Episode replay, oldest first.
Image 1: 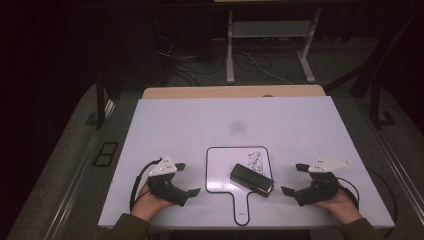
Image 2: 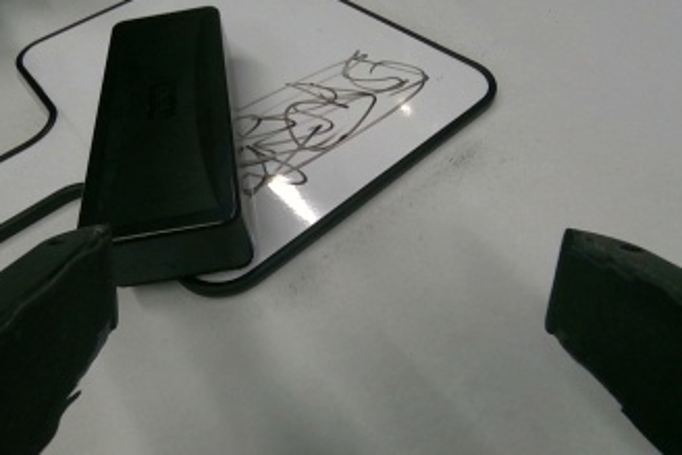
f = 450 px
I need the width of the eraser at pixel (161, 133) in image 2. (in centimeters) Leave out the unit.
4.8
